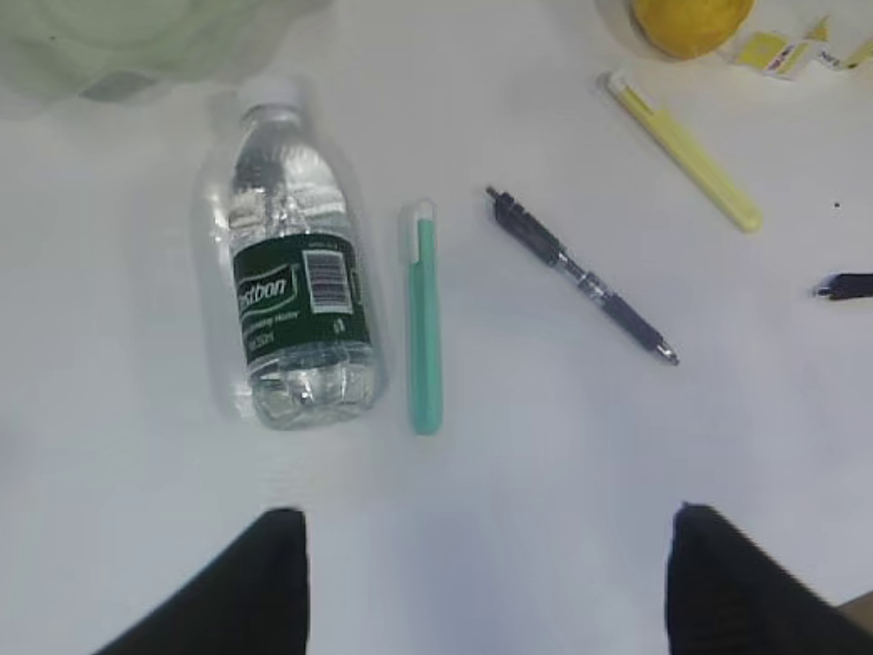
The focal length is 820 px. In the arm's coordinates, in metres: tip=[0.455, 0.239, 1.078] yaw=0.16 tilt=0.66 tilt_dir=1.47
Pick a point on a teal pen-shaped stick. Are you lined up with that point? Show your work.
Teal pen-shaped stick: pixel (424, 309)
Where the gripper would land if it went straight down: (361, 569)
Gap right in the image ≈ 0.027 m
Gap up in the image ≈ 0.134 m
Image right, in the arm's axes = (cos(yaw), sin(yaw)) = (cos(0.16), sin(0.16)) = (0.987, 0.159)
Image up, in the arm's axes = (-sin(yaw), cos(yaw)) = (-0.159, 0.987)
Move = gap right × image right + gap up × image up = 0.027 × (0.987, 0.159) + 0.134 × (-0.159, 0.987) = (0.005, 0.137) m
New position = tip + move = (0.455, 0.239) + (0.005, 0.137) = (0.460, 0.376) m
Distance to move = √(0.005² + 0.137²) = 0.137 m
Lined up (within 0.02 m)? 0.137 ≥ 0.02, so no
